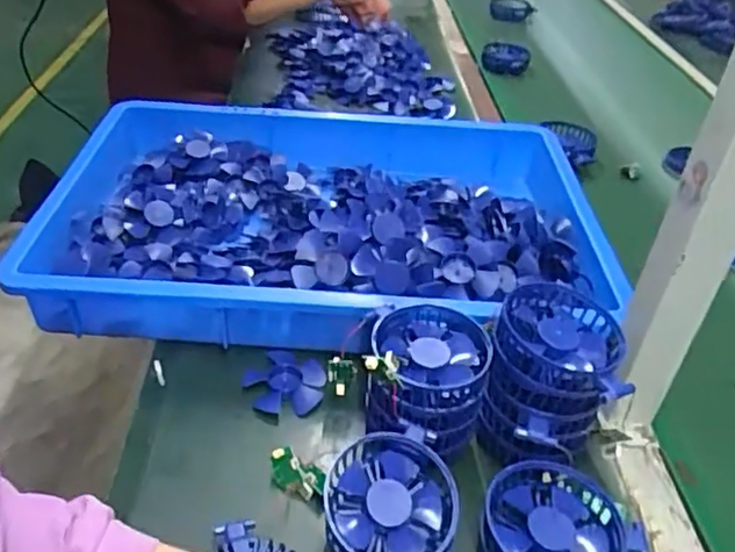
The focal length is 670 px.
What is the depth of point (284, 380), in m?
0.590
